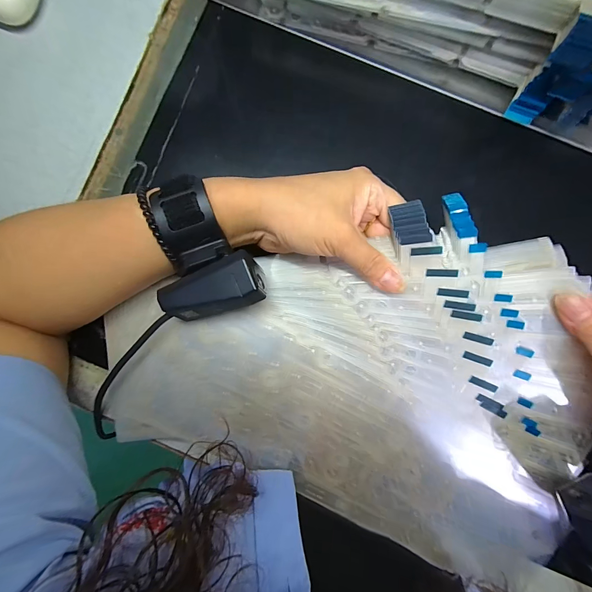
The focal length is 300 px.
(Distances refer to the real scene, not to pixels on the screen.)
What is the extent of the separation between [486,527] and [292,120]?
0.370 metres

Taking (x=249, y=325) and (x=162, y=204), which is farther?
(x=249, y=325)

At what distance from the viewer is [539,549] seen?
0.732ft

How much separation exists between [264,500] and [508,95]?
365mm

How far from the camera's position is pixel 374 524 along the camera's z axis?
0.230 metres

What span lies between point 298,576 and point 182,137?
0.331 meters

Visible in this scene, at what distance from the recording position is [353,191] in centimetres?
19.8

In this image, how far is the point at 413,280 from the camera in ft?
0.702

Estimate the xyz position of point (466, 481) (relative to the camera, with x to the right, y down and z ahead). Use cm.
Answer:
(13.5, 14.8, 22.6)

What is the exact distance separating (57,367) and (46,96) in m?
0.227

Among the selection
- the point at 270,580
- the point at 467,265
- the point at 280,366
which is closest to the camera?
the point at 270,580

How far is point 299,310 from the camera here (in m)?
0.232

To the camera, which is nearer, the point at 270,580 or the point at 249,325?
the point at 270,580

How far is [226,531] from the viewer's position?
0.166 m

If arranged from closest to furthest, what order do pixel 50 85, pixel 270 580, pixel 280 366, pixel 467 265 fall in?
pixel 270 580 → pixel 467 265 → pixel 280 366 → pixel 50 85

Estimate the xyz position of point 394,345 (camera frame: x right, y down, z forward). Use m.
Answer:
(0.076, 0.039, 0.225)

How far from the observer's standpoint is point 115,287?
21.0 centimetres

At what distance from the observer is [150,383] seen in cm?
23.7

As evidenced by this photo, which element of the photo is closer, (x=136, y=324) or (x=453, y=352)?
(x=453, y=352)

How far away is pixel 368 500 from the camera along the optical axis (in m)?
0.230

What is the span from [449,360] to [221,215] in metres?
0.191

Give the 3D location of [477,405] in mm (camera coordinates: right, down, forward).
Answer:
(137, 83, 219)

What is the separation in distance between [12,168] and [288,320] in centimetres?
26.7
